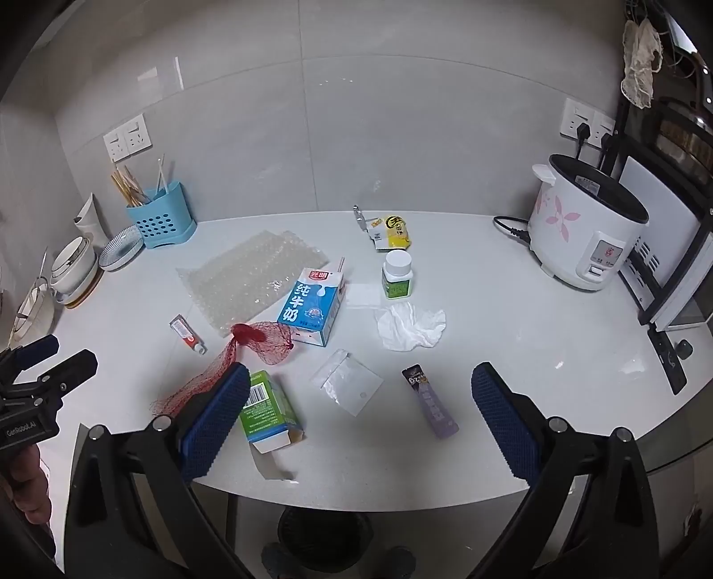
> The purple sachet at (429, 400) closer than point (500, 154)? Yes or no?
Yes.
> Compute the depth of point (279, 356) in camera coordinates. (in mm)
About 345 millimeters from the camera.
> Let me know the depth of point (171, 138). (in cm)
I'd estimate 42.3 centimeters.
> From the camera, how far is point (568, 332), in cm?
Point (568, 332) sits about 36.2 centimeters away.
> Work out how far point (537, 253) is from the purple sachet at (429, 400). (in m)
Estimated: 0.366 meters.
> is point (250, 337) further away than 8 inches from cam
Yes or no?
Yes.
